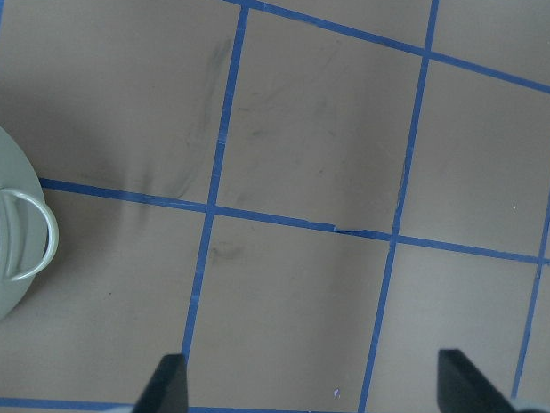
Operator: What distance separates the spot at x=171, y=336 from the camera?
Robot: 472 mm
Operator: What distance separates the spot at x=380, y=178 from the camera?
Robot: 515 mm
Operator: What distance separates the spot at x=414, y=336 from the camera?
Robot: 544 mm
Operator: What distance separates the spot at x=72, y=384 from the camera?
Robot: 451 mm
